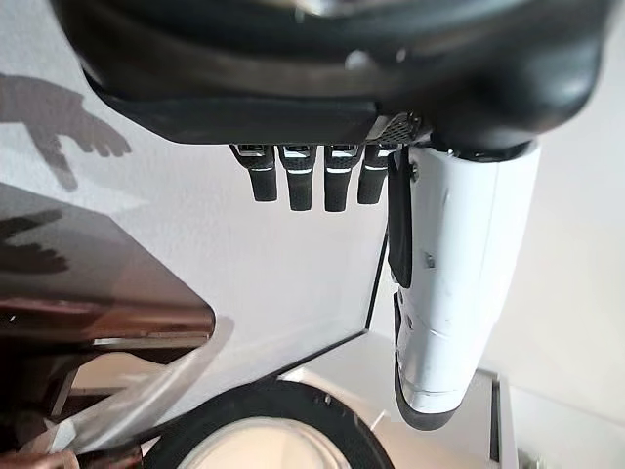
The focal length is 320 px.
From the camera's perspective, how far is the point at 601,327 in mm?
1193

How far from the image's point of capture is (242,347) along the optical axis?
38.00 inches

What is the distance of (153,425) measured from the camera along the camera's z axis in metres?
0.753

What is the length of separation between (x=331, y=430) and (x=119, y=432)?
0.500m

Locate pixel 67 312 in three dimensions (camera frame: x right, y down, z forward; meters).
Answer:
(-0.208, 0.067, 0.255)

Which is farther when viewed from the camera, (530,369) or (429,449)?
(530,369)

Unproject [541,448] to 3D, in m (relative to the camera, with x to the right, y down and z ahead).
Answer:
(0.879, 0.881, 1.260)

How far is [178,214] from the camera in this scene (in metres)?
0.694

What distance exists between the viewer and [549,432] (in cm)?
126.2

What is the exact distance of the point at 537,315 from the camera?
1276 millimetres

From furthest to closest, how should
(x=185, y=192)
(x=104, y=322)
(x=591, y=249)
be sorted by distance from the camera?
(x=591, y=249) > (x=185, y=192) > (x=104, y=322)

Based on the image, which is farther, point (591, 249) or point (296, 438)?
point (591, 249)

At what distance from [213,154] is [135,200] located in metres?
0.199

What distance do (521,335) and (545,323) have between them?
0.100 m

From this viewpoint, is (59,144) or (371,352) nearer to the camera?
(59,144)

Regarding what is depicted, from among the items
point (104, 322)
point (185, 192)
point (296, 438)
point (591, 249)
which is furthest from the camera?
point (591, 249)

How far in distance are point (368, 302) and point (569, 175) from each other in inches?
42.52

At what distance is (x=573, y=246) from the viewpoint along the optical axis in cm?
120.4

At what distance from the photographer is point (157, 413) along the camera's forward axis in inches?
29.68

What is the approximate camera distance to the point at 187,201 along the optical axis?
0.707m

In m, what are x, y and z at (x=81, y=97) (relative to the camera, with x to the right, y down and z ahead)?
(-0.395, -0.217, 0.513)

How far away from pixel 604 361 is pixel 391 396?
0.832m

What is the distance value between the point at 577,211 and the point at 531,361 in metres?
0.628
